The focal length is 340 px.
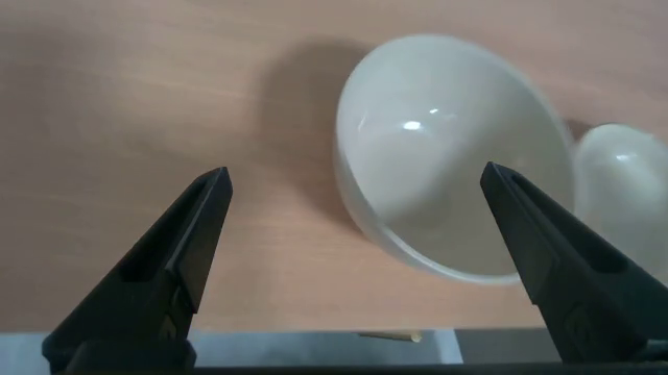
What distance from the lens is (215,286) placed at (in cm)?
16.2

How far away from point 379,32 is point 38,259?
0.856ft

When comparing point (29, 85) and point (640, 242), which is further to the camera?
point (640, 242)

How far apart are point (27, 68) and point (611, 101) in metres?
0.467

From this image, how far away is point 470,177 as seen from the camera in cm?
22.1

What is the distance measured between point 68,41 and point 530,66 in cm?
36.1

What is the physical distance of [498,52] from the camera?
1.027 ft

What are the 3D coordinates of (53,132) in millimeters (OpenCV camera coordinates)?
(-138, -29, 168)

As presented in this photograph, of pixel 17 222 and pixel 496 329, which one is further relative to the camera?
pixel 496 329

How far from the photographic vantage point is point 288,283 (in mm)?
173

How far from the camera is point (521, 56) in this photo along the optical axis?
1.054 ft

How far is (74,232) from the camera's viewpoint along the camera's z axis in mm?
154

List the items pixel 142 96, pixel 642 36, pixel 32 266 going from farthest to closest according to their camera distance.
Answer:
pixel 642 36
pixel 142 96
pixel 32 266

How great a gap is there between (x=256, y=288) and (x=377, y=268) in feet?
0.219

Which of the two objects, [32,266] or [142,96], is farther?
[142,96]

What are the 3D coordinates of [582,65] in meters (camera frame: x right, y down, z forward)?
(0.261, -0.132, 0.352)

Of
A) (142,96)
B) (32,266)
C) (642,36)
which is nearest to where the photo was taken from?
(32,266)

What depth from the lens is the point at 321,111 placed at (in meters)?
0.223

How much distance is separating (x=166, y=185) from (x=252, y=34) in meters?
0.123

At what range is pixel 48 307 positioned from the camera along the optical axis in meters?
0.141

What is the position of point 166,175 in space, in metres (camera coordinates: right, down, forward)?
(-0.086, -0.008, 0.176)

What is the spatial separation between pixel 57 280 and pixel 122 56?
12.7cm

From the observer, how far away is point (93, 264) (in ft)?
0.496
